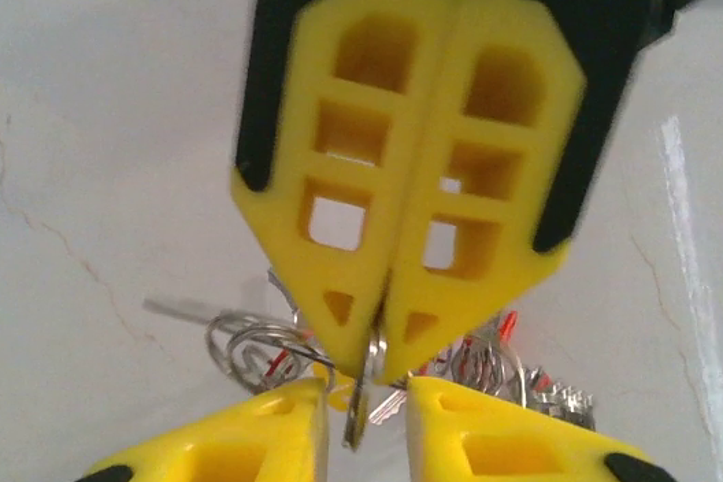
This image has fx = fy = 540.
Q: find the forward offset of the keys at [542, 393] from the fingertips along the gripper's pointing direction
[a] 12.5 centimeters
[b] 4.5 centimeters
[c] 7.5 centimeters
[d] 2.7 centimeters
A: [a]
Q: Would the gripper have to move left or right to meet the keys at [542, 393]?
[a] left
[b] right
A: [b]
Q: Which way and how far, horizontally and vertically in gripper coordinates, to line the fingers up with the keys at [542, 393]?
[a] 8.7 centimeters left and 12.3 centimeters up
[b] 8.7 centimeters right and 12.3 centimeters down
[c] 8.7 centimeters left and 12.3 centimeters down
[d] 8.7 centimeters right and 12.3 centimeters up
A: [b]
